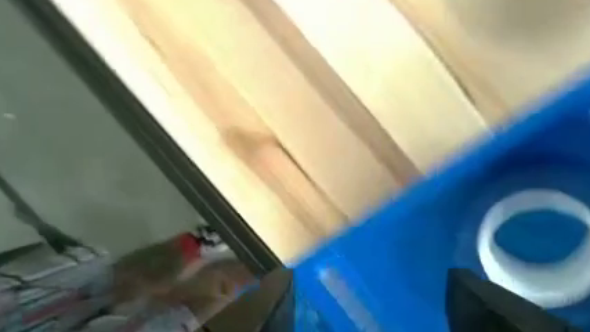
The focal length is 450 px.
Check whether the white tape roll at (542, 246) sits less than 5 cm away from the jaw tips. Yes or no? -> no
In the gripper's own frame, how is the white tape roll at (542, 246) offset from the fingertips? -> 7.8 cm to the right / 2.7 cm down / 7.7 cm forward
